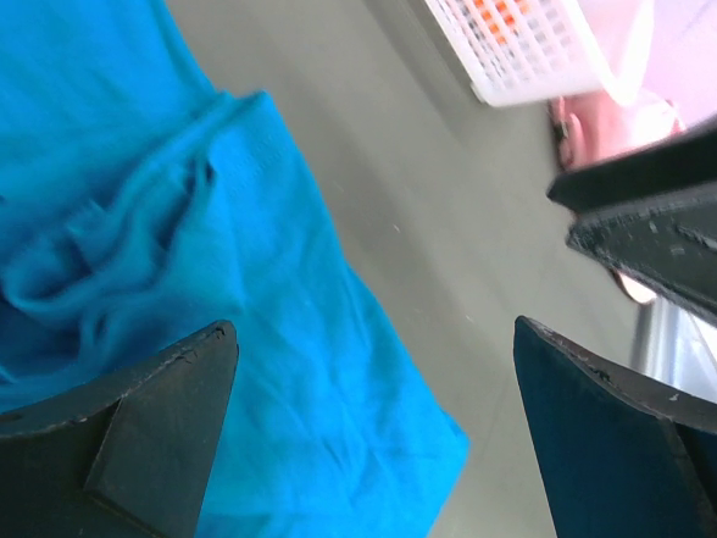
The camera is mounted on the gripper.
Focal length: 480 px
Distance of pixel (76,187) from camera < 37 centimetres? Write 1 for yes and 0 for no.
1

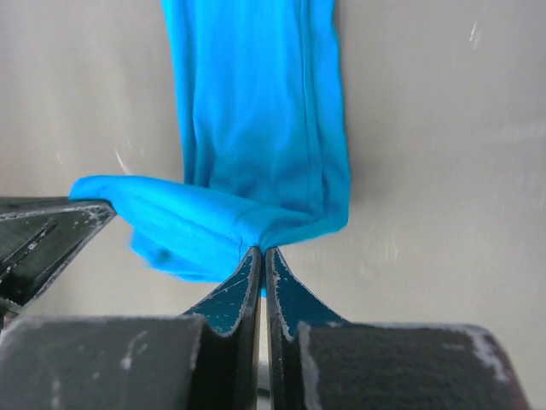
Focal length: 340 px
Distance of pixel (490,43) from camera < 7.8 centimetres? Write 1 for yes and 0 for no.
0

